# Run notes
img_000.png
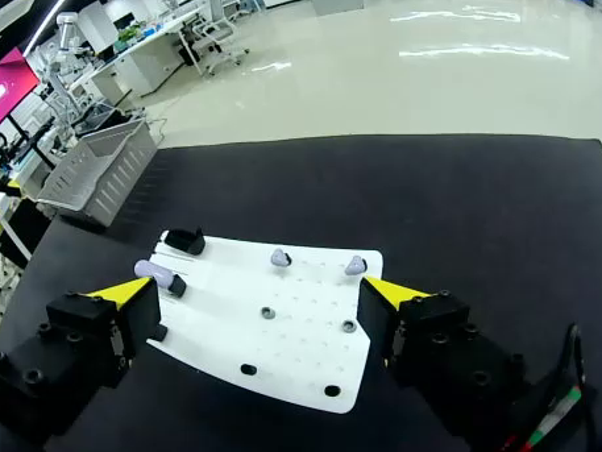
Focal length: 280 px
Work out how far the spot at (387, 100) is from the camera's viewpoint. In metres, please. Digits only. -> 1.61
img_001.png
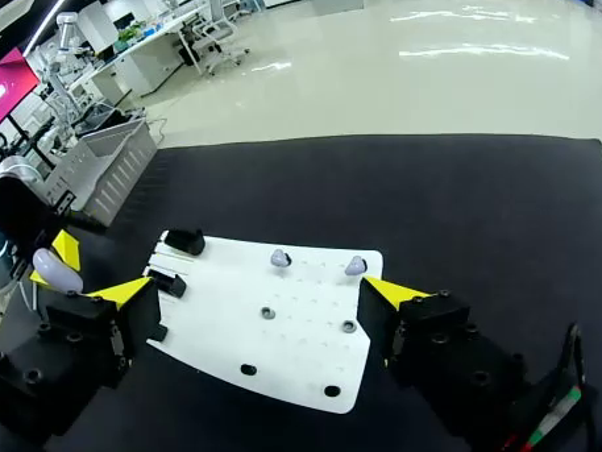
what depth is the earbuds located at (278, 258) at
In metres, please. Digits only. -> 0.26
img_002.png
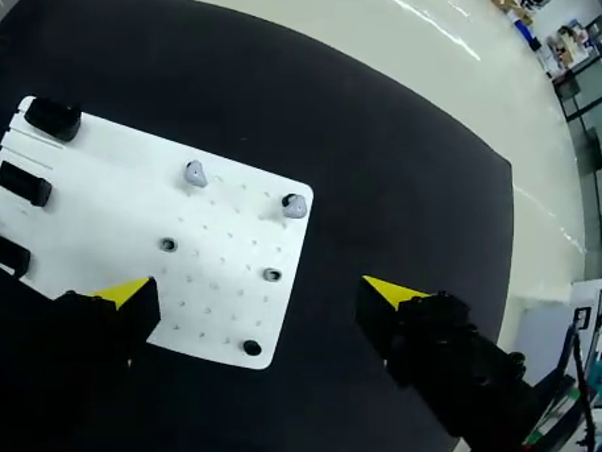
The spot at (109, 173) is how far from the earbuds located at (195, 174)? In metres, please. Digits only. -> 0.08
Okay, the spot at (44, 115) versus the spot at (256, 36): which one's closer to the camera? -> spot at (44, 115)
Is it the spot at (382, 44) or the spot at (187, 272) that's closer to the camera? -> spot at (187, 272)
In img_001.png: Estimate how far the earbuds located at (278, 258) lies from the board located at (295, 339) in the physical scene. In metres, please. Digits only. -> 0.08
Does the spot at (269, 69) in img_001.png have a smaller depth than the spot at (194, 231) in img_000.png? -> No
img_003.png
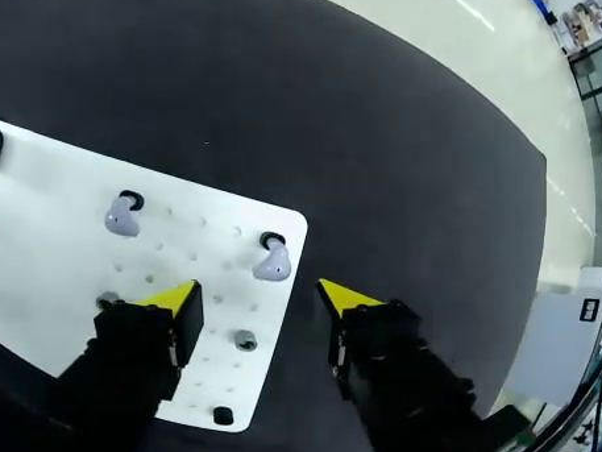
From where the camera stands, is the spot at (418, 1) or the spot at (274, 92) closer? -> spot at (274, 92)
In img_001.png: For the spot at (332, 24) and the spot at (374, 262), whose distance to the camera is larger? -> spot at (332, 24)
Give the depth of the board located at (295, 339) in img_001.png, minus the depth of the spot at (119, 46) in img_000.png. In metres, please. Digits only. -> -2.70
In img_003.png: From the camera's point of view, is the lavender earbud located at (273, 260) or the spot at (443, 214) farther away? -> spot at (443, 214)
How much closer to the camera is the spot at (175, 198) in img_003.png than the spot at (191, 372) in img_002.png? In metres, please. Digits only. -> 0.05
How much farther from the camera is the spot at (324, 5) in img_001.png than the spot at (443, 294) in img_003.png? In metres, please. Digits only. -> 2.63
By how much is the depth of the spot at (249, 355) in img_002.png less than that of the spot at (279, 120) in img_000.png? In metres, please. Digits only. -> 1.65
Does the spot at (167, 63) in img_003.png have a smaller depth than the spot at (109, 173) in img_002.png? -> Yes
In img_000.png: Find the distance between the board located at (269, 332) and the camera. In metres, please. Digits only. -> 0.26
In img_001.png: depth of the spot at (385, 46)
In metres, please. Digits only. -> 2.03
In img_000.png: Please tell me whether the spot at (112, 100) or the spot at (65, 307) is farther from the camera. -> spot at (112, 100)
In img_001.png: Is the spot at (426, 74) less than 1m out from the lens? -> No
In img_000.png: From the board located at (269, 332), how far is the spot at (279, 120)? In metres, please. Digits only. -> 1.80
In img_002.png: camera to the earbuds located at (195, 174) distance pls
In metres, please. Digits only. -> 0.17
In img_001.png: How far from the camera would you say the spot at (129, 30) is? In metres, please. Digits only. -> 2.95
